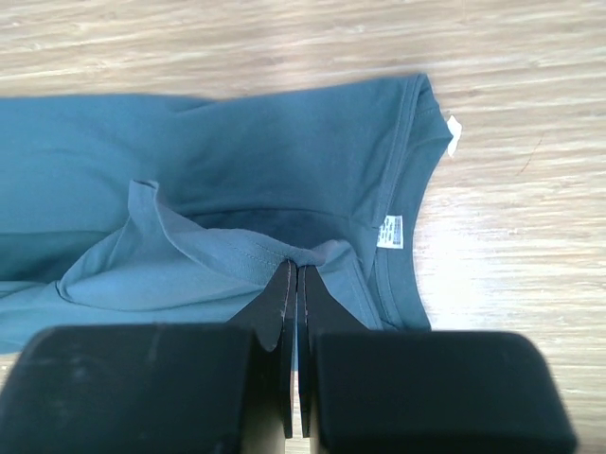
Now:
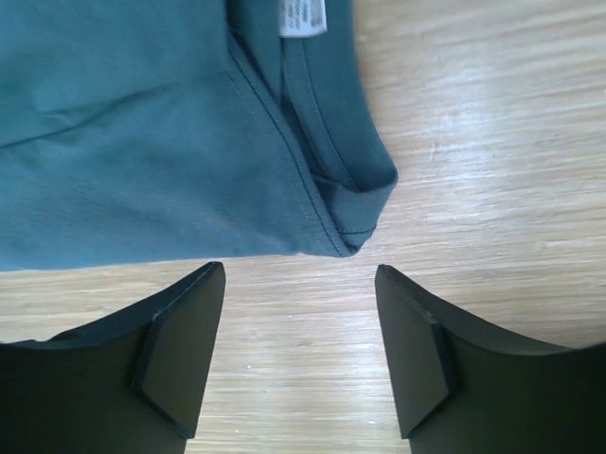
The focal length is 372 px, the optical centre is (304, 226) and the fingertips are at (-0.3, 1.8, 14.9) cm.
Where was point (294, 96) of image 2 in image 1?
[377, 276]
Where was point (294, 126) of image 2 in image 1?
[374, 291]
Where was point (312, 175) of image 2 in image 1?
[381, 321]
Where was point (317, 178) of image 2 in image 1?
[384, 323]
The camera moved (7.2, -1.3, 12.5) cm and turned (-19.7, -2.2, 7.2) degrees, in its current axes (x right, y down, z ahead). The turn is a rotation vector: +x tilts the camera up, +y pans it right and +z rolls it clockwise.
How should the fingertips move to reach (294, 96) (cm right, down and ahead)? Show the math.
Same point in image 1: (377, 276)
Lens distortion: small
With the camera's turn undone = (377, 276) rotated by (19.7, 2.2, -7.2) degrees = (391, 136)
Disparity in x = 391 - 294 = 97 px
Pixels from centre = 391 - 304 = 87 px
Depth = (focal length * move right - pixels from centre * move ahead) / disparity = (372 * 7.2 - 87 * 12.5) / 97 = (2678.4 - 1087.5) / 97 = 1590.9 / 97 = 16.4 cm
Right of the camera = (x - centre x) * depth / focal length = (294 - 304) * 16.4 / 372 = -0.4 cm
Down from the camera = (y - centre y) * depth / focal length = (96 - 226) * 16.4 / 372 = -5.7 cm
Offset = (right, down, depth) - fingertips = (-0.4, -5.7, 16.4) - (-0.3, 1.8, 14.9) = (-0.1, -7.5, 1.5) cm
Between the fingers? no
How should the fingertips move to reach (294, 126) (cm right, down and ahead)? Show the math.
Same point in image 1: (374, 291)
Lens distortion: small
With the camera's turn undone = (374, 291) rotated by (19.7, 2.2, -7.2) degrees = (389, 152)
Disparity in x = 389 - 294 = 95 px
Pixels from centre = 389 - 304 = 85 px
Depth = (focal length * move right - pixels from centre * move ahead) / disparity = (372 * 7.2 - 85 * 12.5) / 95 = (2678.4 - 1062.5) / 95 = 1615.9 / 95 = 17.0 cm
Right of the camera = (x - centre x) * depth / focal length = (294 - 304) * 17.0 / 372 = -0.5 cm
Down from the camera = (y - centre y) * depth / focal length = (126 - 226) * 17.0 / 372 = -4.6 cm
Offset = (right, down, depth) - fingertips = (-0.5, -4.6, 17.0) - (-0.3, 1.8, 14.9) = (-0.2, -6.4, 2.1) cm
Between the fingers? no
